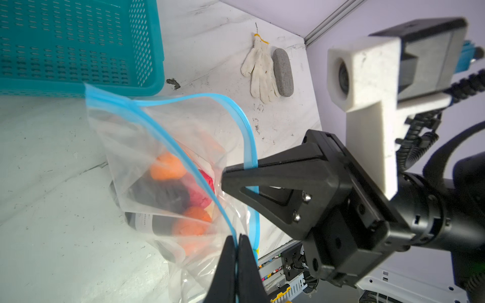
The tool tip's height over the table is 0.298 m.
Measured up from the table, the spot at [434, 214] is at 0.350 m.
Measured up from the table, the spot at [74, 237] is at 0.000 m.
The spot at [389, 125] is 0.356 m above the table.
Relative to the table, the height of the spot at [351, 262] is 0.323 m.
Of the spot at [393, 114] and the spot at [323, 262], the spot at [393, 114] is higher.
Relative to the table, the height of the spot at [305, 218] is 0.296 m.
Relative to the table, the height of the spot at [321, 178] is 0.317 m.
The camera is 0.385 m above the table.
